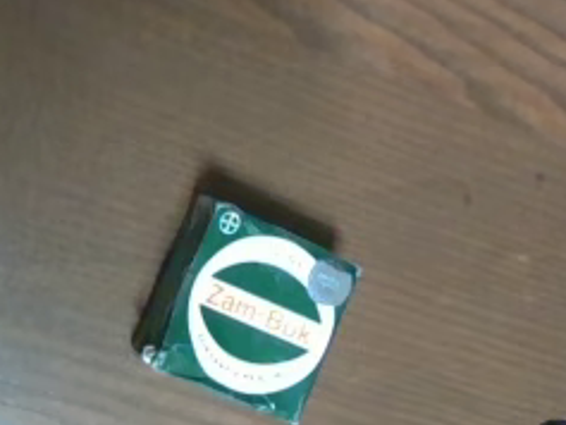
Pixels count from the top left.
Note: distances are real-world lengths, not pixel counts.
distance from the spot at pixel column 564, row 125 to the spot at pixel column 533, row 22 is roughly 47 millimetres
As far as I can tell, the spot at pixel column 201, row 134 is 289 millimetres from the camera.
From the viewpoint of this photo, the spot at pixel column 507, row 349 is 356 millimetres away.
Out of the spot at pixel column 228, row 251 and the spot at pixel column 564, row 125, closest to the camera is the spot at pixel column 228, row 251.
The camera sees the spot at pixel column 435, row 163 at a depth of 337 millimetres.
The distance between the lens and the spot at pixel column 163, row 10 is 281 millimetres.
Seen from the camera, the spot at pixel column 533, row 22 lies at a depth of 358 millimetres.
